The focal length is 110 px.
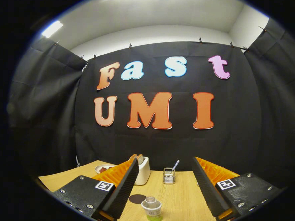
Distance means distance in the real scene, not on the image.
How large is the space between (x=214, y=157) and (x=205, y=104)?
1.413 ft

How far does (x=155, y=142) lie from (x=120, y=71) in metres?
0.764

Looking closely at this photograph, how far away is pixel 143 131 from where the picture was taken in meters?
0.747

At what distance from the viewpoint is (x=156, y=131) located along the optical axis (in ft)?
2.353

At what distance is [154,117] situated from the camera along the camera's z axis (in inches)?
28.78

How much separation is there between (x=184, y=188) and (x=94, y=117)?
0.952 m

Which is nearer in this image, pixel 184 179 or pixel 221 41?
pixel 184 179

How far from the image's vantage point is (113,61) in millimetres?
1010

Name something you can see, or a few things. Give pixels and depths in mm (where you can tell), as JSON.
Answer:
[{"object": "dark round coaster", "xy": [137, 199]}, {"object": "straw", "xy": [176, 164], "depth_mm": 551}, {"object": "wooden table", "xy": [182, 197]}, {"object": "small bottle", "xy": [151, 208]}]

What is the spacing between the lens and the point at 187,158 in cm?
62.7

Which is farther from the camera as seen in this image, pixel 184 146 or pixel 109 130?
pixel 109 130

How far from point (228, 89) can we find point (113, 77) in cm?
97.3

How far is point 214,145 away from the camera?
581 mm

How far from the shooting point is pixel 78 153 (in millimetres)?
945

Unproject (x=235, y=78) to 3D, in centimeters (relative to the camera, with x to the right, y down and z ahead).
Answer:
(68.5, -30.6, 62.0)

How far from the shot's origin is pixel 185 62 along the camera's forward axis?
2.504 ft

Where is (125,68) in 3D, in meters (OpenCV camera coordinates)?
(-0.221, -0.439, 0.924)
